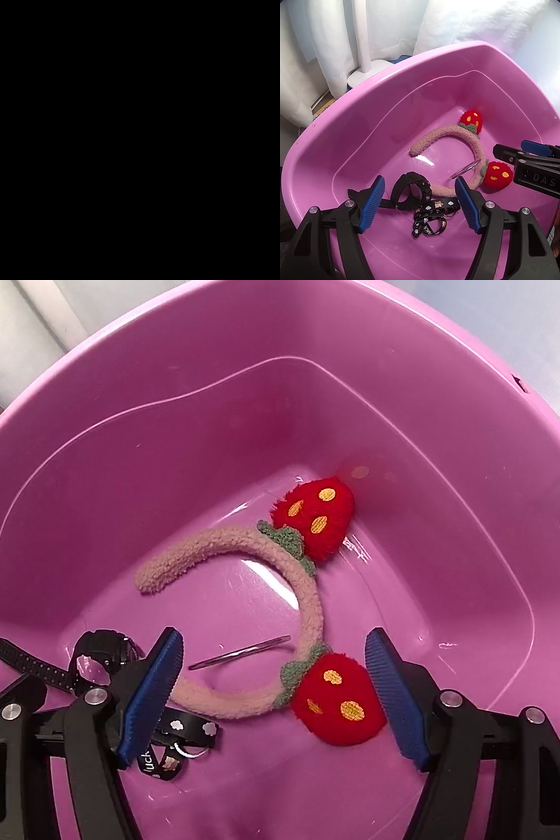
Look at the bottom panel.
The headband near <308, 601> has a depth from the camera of 8 inches.
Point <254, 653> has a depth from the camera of 9 inches.
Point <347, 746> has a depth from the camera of 7 inches.
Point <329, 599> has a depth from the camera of 10 inches.
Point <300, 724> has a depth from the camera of 9 inches.
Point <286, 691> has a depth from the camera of 8 inches.
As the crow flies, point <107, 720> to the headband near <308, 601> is 6 inches.
